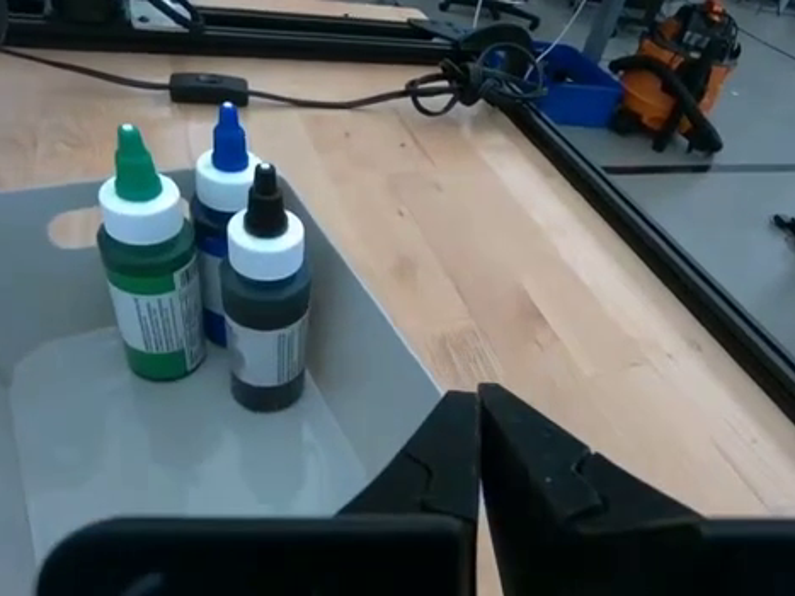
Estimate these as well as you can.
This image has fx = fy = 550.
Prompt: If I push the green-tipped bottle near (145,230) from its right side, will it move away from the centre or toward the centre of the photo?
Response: Away from the centre.

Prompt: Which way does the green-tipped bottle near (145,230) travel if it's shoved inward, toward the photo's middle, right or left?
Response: Right.

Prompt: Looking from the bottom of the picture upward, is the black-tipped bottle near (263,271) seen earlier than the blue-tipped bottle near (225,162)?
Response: Yes.

